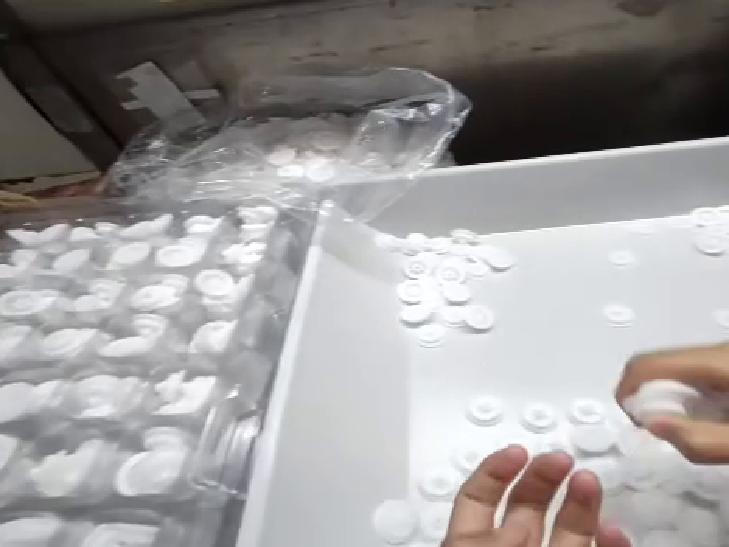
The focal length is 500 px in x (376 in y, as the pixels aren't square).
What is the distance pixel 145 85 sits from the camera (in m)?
0.533

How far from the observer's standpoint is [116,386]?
0.326 metres

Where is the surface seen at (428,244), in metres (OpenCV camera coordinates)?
(0.067, -0.040, 0.500)

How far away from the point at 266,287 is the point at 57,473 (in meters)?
0.171

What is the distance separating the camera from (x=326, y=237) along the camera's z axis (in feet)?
1.466

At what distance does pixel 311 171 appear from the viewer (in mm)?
464

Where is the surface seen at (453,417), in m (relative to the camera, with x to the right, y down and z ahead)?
(0.065, 0.134, 0.362)

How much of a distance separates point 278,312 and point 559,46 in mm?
449

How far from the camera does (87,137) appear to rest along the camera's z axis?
2.040 feet

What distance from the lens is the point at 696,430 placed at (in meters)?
0.189

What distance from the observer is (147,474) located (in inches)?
11.07

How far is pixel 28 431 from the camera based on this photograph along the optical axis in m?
0.322

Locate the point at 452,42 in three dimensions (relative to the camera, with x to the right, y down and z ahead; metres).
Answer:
(0.090, -0.315, 0.479)

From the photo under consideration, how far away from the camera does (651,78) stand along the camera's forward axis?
51.3 centimetres

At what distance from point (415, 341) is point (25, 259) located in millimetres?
333
